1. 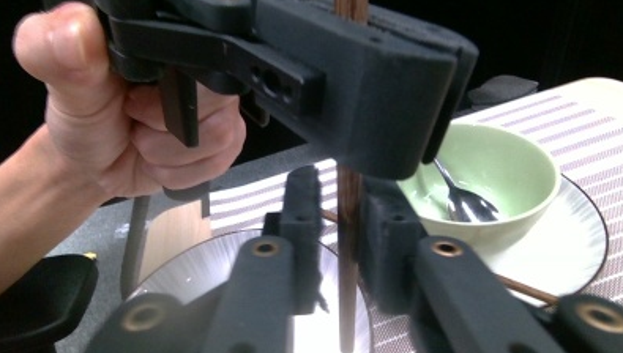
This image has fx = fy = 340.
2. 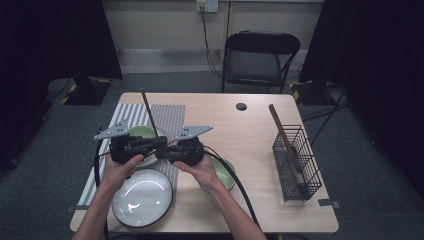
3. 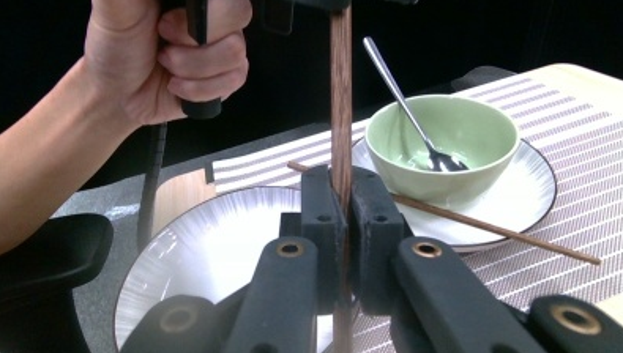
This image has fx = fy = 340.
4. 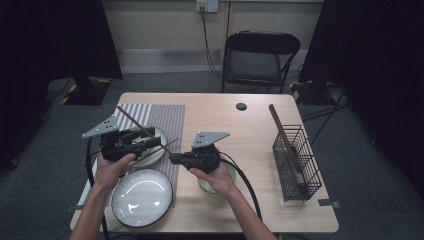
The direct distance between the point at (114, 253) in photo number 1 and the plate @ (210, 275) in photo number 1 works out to 127 cm.
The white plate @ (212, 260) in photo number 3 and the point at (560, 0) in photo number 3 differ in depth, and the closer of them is the white plate @ (212, 260) in photo number 3.
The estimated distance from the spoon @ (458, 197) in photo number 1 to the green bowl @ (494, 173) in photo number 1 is 4 cm.
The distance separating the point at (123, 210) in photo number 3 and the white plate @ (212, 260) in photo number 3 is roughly 133 cm.
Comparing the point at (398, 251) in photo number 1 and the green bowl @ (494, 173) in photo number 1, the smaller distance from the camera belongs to the point at (398, 251) in photo number 1.
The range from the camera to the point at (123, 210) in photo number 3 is 142 cm.
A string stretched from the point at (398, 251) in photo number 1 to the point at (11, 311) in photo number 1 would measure 33 cm.
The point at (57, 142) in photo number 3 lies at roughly 23 cm from the camera.
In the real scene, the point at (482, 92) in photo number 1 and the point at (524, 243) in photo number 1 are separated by 150 cm, point to point.
